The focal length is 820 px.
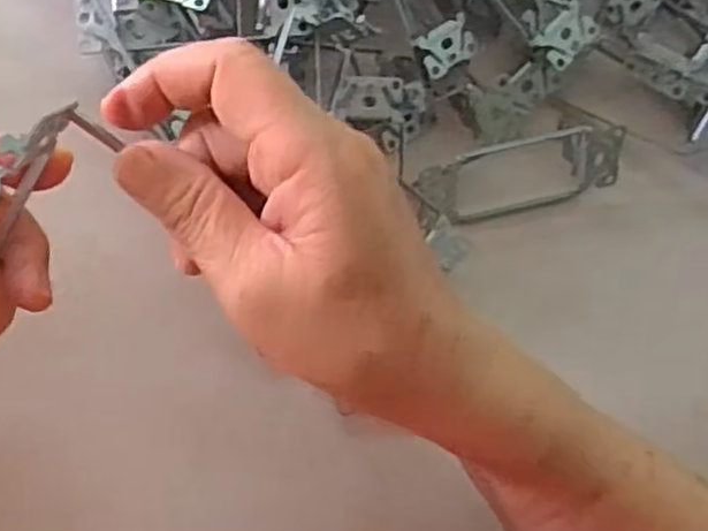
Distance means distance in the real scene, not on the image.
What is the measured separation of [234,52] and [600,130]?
9.23 inches

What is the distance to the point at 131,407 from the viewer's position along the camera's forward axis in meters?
0.363

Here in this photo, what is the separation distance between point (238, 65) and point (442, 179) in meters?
0.168

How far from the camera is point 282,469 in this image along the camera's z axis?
0.378 metres

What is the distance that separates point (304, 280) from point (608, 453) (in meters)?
0.135

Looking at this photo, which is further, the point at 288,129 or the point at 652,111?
the point at 652,111

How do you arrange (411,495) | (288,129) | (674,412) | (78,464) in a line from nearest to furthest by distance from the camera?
(288,129), (78,464), (411,495), (674,412)

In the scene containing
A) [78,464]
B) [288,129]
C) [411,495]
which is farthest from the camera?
[411,495]

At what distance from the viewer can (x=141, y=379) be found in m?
0.365

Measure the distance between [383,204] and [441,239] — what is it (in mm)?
145

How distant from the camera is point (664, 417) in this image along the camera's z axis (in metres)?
0.438

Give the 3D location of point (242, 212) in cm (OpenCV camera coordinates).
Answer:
(-3.7, -1.7, 25.9)

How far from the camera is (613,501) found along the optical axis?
0.305 meters

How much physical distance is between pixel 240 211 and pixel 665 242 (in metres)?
0.273

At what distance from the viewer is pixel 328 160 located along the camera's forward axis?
0.245 metres

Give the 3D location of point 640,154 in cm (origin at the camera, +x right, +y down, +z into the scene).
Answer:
(14.2, -5.5, 44.8)

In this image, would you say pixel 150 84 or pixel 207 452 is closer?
pixel 150 84

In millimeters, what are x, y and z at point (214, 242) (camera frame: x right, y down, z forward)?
(-44, -7, 252)

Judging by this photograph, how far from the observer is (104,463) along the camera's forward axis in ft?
1.167

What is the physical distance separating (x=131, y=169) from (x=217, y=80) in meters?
0.040

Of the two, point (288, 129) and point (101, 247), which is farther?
point (101, 247)

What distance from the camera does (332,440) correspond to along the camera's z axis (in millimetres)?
384

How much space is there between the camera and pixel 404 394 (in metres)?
0.263
